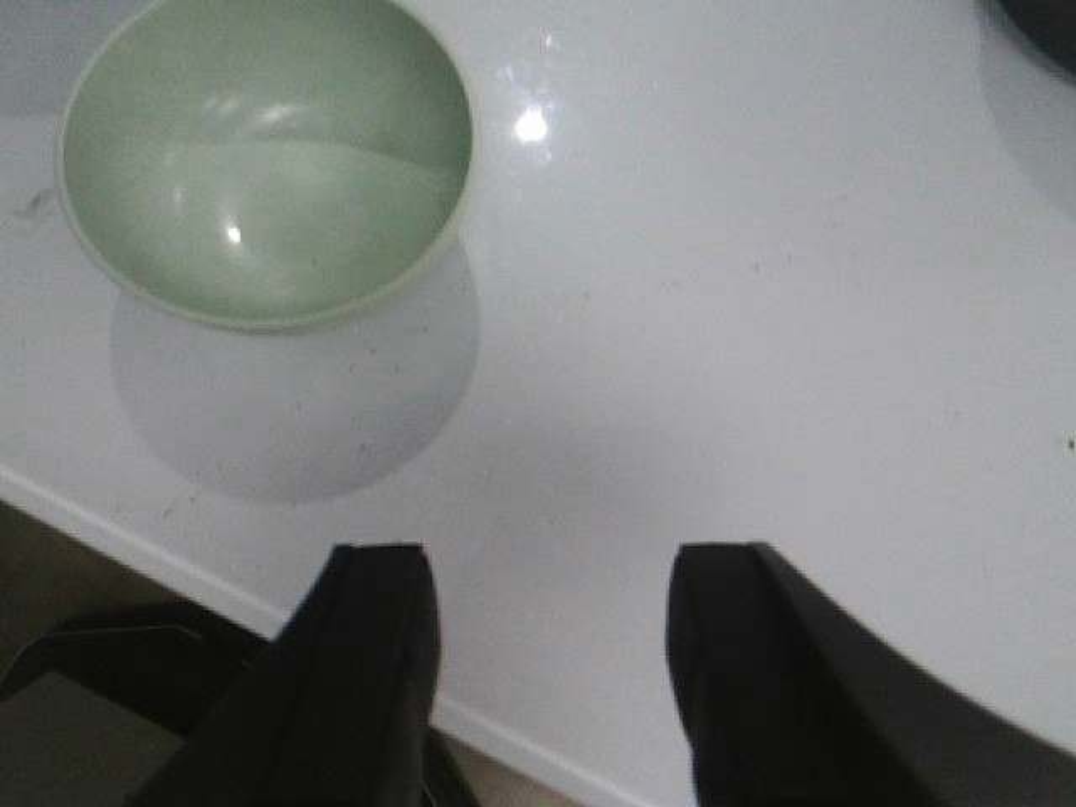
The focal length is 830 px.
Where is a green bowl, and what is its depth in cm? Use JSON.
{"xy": [266, 152], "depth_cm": 31.9}
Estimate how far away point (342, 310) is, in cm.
25.4
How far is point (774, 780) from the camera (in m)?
0.074
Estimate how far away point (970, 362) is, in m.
0.318
